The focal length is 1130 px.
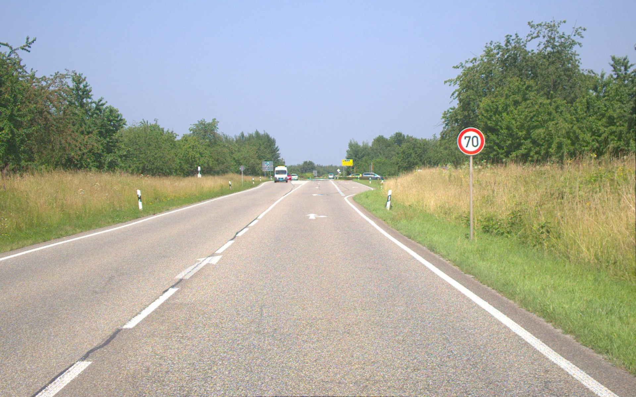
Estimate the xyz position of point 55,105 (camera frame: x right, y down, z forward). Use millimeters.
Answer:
(-16045, -5478, 70037)

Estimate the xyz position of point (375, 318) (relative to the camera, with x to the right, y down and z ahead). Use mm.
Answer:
(645, 1343, 12315)

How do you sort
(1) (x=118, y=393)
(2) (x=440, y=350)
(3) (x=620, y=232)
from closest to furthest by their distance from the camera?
(1) (x=118, y=393), (2) (x=440, y=350), (3) (x=620, y=232)

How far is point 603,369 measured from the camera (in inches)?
361

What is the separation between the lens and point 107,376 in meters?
8.90

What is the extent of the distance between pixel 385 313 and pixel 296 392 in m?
4.73

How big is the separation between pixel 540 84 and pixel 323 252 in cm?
5802

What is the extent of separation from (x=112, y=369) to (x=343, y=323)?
10.8 ft

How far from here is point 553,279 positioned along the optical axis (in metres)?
15.6

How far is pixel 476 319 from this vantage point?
1219cm

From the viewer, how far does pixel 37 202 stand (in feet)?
114

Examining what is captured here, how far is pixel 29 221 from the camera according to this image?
30223 millimetres

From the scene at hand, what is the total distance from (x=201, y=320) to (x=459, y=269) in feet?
24.4

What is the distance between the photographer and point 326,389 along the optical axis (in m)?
8.26

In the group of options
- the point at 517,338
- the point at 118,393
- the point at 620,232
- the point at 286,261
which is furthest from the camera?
the point at 286,261

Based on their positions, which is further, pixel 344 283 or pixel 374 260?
pixel 374 260

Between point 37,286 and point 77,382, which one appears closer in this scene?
point 77,382

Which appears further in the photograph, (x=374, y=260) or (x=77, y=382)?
(x=374, y=260)

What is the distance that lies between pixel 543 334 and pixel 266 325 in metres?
2.85

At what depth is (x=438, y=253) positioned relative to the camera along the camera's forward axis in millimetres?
22753

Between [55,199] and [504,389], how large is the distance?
28.8 metres

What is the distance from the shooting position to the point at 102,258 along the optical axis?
841 inches

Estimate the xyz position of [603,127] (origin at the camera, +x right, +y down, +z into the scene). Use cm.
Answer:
(1564, -364, 6173)
